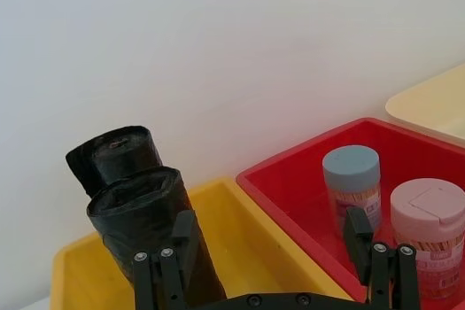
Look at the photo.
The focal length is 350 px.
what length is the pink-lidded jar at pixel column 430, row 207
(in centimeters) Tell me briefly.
Roughly 9.1 centimetres at its longest.
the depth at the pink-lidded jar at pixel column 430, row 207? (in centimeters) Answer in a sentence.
That's 23.0 centimetres.
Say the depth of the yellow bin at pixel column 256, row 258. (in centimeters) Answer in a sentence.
I'd estimate 34.8 centimetres.
